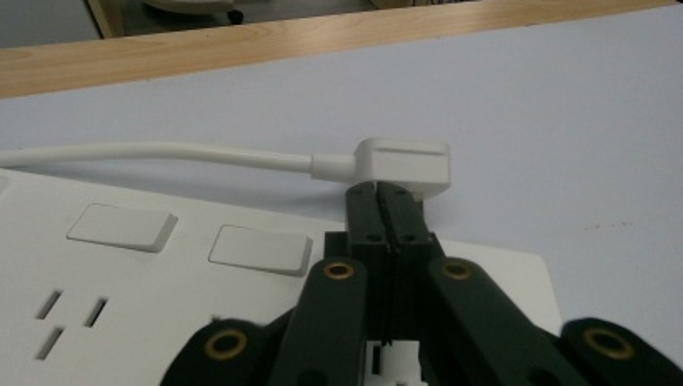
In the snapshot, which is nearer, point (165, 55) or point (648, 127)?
point (648, 127)

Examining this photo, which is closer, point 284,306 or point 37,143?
point 284,306

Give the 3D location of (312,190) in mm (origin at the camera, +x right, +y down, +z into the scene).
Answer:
(-13, -1, 164)

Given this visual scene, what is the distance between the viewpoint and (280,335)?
6.1 cm

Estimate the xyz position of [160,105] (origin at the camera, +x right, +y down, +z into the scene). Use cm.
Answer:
(-9.6, -4.6, 19.0)

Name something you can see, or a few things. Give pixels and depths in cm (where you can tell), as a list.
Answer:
- white plug (402,160): 13.1 cm
- white cable (154,152)

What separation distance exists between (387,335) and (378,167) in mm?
64

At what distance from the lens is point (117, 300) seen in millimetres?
97

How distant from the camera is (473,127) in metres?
0.204

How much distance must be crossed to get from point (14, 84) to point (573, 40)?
0.401m

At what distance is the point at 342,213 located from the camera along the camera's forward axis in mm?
157

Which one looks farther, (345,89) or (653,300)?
(345,89)

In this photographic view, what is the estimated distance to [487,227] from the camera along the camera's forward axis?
159 mm

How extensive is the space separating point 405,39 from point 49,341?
0.998 feet

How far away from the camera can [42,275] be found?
0.100 metres

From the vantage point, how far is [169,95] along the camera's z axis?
0.197m

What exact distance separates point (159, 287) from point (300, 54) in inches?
8.74

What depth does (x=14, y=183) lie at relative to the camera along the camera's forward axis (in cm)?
11.9
